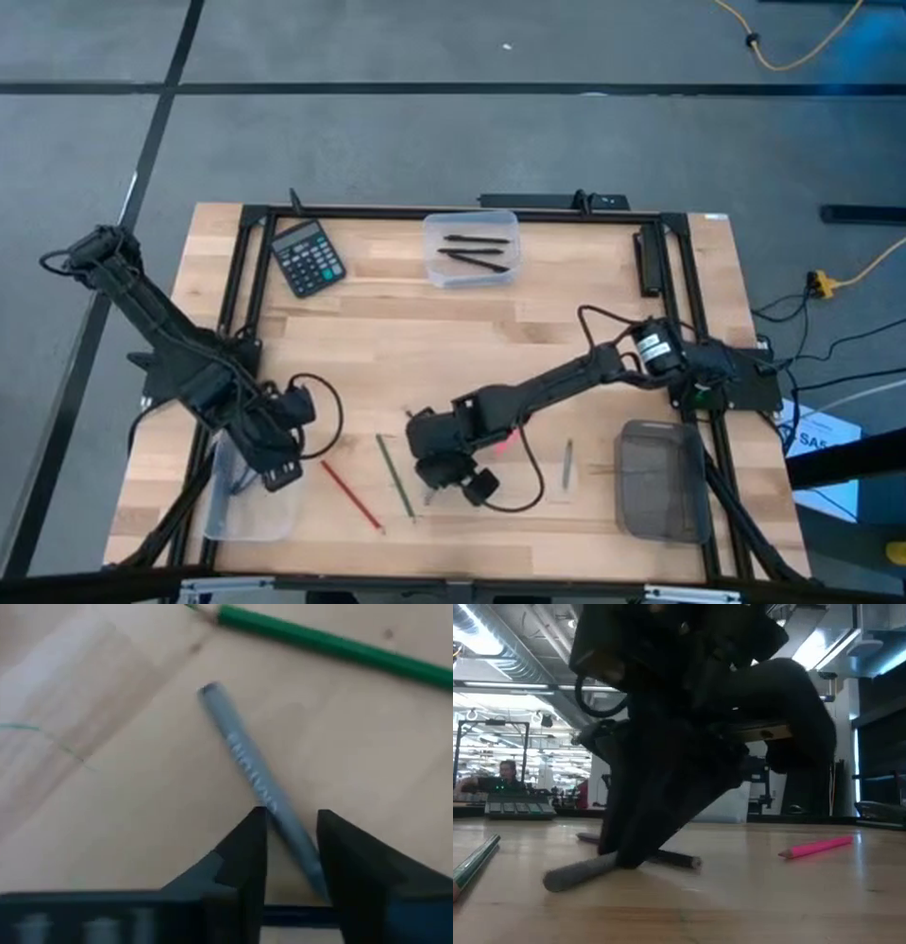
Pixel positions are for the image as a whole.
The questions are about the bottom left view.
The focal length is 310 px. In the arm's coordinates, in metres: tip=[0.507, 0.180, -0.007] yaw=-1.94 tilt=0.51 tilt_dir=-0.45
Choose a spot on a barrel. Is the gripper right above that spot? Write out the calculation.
Barrel: at (281, 823)
Where the gripper would land: (295, 825)
Offset right in the picture ≈ -0.007 m
Offset up in the picture ≈ 0.001 m
Picture right, in the arm's axes = (cos(yaw), sin(yaw)) = (cos(-1.94), sin(-1.94)) = (-0.361, -0.933)
Picture up, in the arm's axes = (-sin(yaw), cos(yaw)) = (0.933, -0.361)
Move = offset right × picture right + offset up × picture up = -0.007 × (-0.361, -0.933) + 0.001 × (0.933, -0.361) = (0.003, 0.006) m
New position = tip + move = (0.507, 0.180) + (0.003, 0.006) = (0.510, 0.186) m
Length of the move = √(0.003² + 0.006²) = 0.007 m
Lined up (within 0.02 m)? 0.007 < 0.02, so yes
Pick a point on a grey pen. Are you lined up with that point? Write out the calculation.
Grey pen: at (240, 746)
Where the gripper would land: (295, 825)
Offset right in the picture ≈ -0.019 m
Offset up in the picture ≈ 0.025 m
Picture right, in the arm's axes = (cos(yaw), sin(yaw)) = (cos(-1.94), sin(-1.94)) = (-0.361, -0.933)
Picture up, in the arm's axes = (-sin(yaw), cos(yaw)) = (0.933, -0.361)
Move = offset right × picture right + offset up × picture up = -0.019 × (-0.361, -0.933) + 0.025 × (0.933, -0.361) = (0.030, 0.009) m
New position = tip + move = (0.507, 0.180) + (0.030, 0.009) = (0.537, 0.189) m
Length of the move = √(0.030² + 0.009²) = 0.031 m
Lined up (within 0.02 m)? 0.031 ≥ 0.02, so no
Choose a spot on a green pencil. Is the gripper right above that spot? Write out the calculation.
Green pencil: at (390, 662)
Where the gripper would land: (295, 825)
Offset right in the picture ≈ 0.031 m
Offset up in the picture ≈ 0.054 m
Picture right, in the arm's axes = (cos(yaw), sin(yaw)) = (cos(-1.94), sin(-1.94)) = (-0.361, -0.933)
Picture up, in the arm's axes = (-sin(yaw), cos(yaw)) = (0.933, -0.361)
Move = offset right × picture right + offset up × picture up = 0.031 × (-0.361, -0.933) + 0.054 × (0.933, -0.361) = (0.039, -0.048) m
New position = tip + move = (0.507, 0.180) + (0.039, -0.048) = (0.546, 0.132) m
Length of the move = √(0.039² + (-0.048)²) = 0.062 m
Lined up (within 0.02 m)? 0.062 ≥ 0.02, so no
